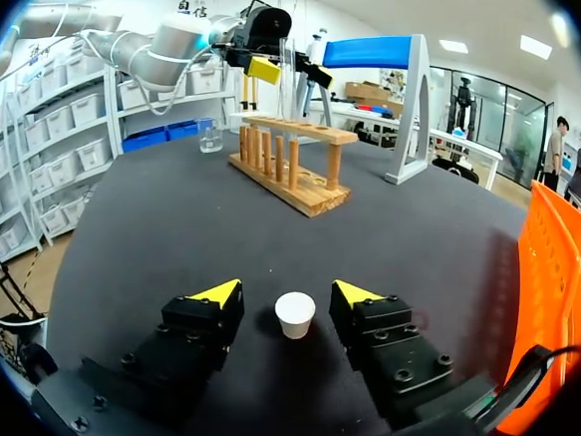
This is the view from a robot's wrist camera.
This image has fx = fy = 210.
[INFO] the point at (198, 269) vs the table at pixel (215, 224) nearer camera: The point at (198, 269).
